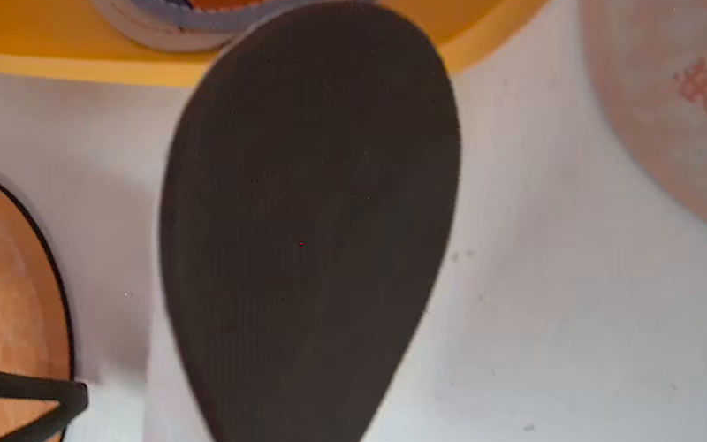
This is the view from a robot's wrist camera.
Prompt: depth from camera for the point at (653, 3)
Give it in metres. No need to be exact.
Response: Its depth is about 0.23 m.

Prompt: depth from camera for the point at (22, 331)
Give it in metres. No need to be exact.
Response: Its depth is about 0.31 m.

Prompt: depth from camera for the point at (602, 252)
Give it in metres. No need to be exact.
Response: Its depth is about 0.24 m.

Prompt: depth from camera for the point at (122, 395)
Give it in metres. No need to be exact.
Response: Its depth is about 0.30 m.

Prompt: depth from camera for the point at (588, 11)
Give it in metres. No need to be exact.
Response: Its depth is about 0.24 m.

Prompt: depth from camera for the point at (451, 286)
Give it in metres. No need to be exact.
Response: Its depth is about 0.25 m.

